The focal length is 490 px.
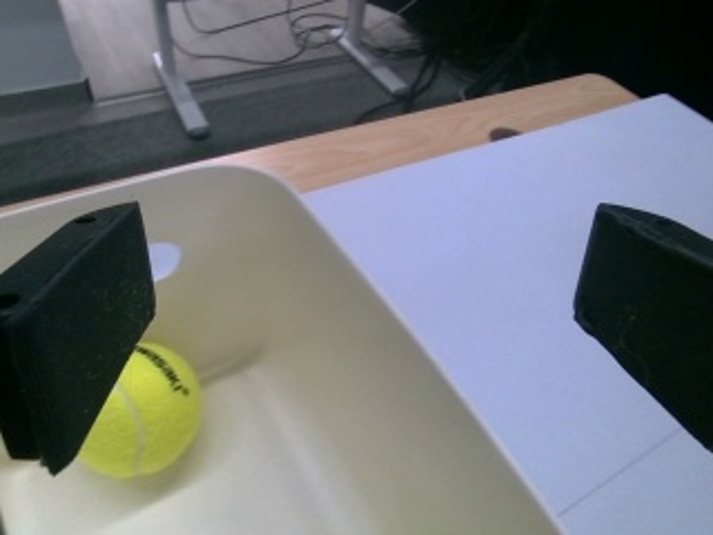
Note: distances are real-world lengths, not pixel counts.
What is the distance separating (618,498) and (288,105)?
1668 mm

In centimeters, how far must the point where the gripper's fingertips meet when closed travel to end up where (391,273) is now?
26.5

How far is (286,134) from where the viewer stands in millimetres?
1621

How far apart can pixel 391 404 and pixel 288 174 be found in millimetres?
321

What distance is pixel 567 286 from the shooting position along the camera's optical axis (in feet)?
1.299

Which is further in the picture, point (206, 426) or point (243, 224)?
point (206, 426)

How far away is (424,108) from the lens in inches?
72.23

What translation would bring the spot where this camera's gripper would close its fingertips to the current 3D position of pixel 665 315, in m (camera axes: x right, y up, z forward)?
(0.043, -0.006, -0.035)

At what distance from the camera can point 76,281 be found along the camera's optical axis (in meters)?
0.069

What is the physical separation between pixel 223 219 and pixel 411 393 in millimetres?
123

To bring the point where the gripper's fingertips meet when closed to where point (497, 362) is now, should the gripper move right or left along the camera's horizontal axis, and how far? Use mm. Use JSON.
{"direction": "right", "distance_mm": 93}

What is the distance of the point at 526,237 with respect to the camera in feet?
1.401

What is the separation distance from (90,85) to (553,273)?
5.518 feet

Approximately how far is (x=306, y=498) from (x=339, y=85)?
181.7 cm

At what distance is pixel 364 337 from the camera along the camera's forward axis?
7.76 inches

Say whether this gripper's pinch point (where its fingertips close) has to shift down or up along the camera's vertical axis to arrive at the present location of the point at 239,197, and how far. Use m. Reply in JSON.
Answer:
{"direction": "up", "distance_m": 0.035}

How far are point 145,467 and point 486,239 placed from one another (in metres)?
0.307

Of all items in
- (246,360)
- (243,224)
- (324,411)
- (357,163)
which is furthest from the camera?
(357,163)

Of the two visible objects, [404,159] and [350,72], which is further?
[350,72]

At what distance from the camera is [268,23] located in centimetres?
215.0

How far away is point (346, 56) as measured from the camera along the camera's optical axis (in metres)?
2.039

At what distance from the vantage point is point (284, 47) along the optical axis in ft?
6.620

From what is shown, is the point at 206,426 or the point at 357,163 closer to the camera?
the point at 206,426

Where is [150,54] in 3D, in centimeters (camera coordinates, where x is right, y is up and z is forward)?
(-81.0, 83.6, 185.1)

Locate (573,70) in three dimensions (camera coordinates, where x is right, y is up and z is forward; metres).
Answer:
(0.689, 0.627, 1.562)

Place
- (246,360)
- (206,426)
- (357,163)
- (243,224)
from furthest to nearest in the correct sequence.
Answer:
(357,163) → (246,360) → (206,426) → (243,224)

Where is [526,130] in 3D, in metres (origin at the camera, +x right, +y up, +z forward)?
(0.203, 0.164, 0.587)
